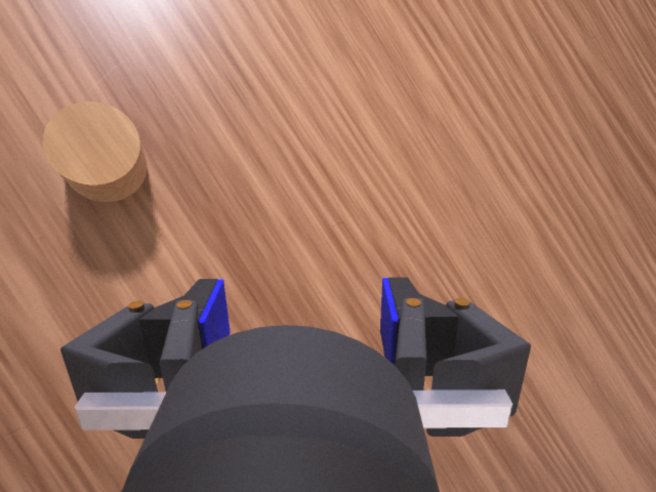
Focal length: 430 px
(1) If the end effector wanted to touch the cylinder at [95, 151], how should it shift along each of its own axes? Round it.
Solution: left 11 cm / up 4 cm / forward 9 cm
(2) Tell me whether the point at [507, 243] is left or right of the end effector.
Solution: right
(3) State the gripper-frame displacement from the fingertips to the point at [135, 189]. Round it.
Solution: left 11 cm / up 1 cm / forward 11 cm
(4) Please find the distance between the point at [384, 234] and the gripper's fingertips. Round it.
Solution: 16 cm
